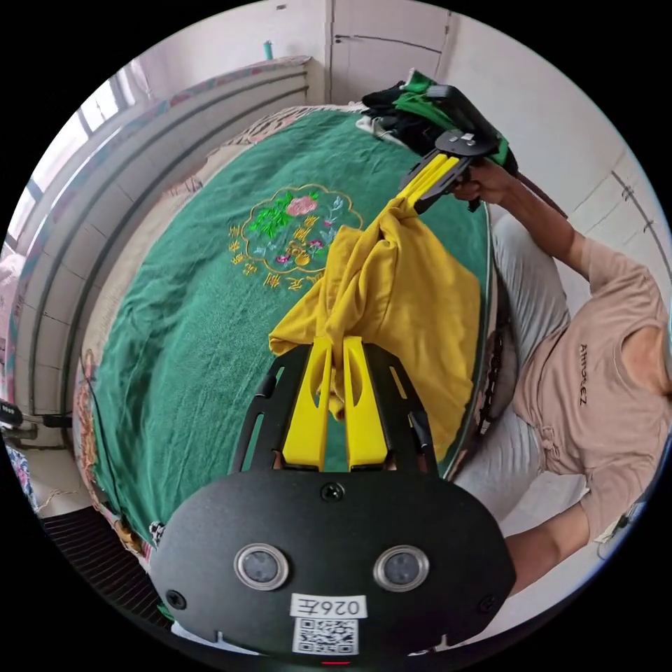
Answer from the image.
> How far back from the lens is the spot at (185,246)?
Roughly 313 millimetres
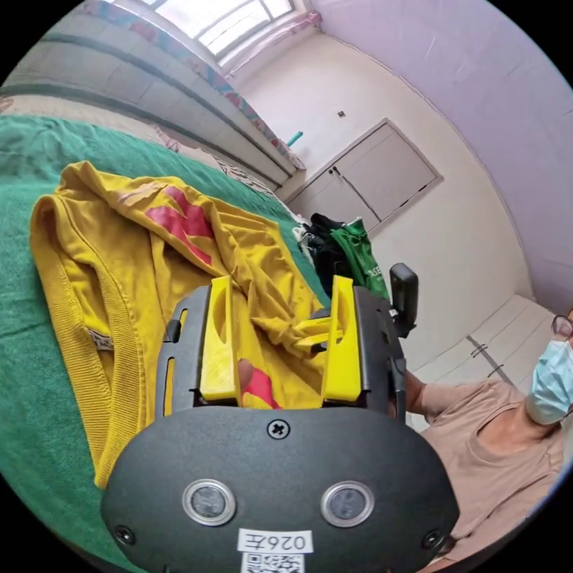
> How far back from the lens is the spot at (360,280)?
Roughly 679 millimetres
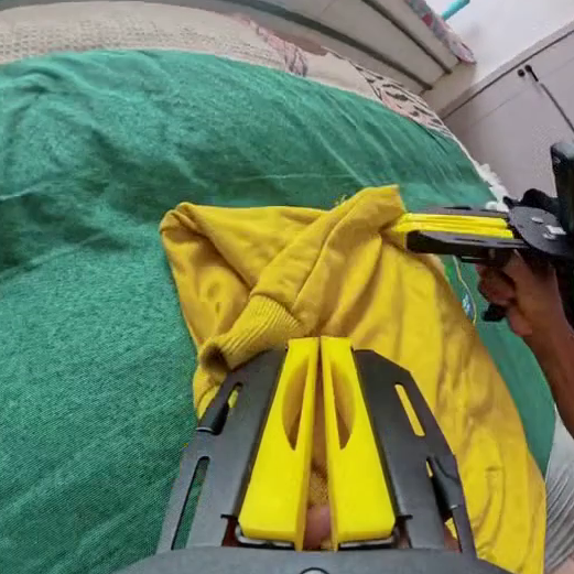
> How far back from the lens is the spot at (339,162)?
Roughly 334 millimetres
